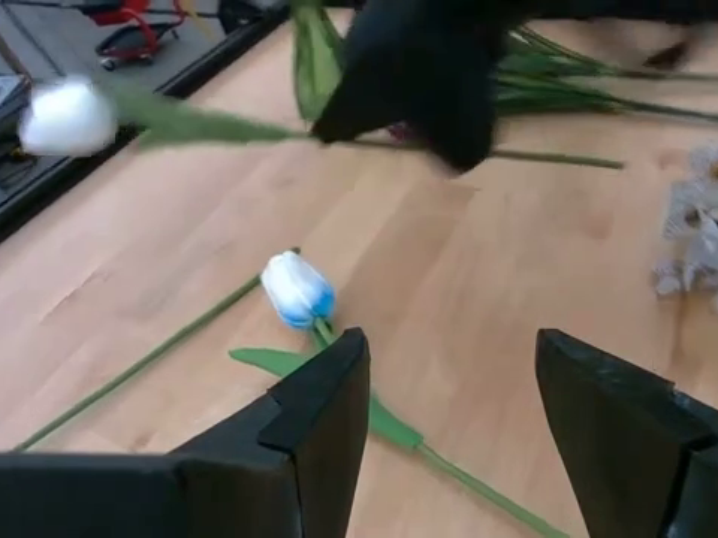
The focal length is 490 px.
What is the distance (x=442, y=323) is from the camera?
10.90 inches

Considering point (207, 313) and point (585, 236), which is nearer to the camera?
point (585, 236)

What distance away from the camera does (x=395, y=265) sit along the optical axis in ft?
1.03

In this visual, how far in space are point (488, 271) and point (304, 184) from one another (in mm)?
173

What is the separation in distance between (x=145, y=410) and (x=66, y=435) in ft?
0.15

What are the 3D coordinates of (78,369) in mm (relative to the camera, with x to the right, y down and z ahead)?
(-173, 63, 316)

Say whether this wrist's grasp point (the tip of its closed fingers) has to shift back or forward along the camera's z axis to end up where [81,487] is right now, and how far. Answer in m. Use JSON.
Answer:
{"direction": "back", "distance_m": 0.071}

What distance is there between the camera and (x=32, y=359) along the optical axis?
0.33 metres

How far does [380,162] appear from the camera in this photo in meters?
0.39

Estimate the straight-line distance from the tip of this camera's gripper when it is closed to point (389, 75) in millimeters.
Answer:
89

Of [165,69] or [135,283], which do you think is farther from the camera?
[165,69]

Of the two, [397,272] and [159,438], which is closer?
[159,438]

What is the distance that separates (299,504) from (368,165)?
0.35 m

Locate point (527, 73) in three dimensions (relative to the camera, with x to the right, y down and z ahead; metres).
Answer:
(0.139, -0.161, 0.388)

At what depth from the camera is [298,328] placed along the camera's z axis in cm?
29.8

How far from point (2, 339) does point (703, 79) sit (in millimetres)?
565

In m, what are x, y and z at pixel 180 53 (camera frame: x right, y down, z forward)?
(-1.055, -1.287, 2.997)

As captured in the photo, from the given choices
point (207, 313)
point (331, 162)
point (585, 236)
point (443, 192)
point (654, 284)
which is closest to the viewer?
point (654, 284)

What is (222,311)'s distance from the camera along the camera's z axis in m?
0.32

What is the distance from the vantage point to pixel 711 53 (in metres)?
0.40

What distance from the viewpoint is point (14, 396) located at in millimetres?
313

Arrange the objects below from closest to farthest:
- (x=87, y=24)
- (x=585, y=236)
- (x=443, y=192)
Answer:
(x=585, y=236), (x=443, y=192), (x=87, y=24)

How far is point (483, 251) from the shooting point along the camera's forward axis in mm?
305

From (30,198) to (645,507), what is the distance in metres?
0.51

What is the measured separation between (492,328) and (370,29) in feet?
0.58

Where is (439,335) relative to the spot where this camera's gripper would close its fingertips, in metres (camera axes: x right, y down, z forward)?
(0.025, 0.018, 0.164)

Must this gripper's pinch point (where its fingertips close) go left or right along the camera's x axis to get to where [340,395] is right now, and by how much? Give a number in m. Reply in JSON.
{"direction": "left", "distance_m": 0.024}
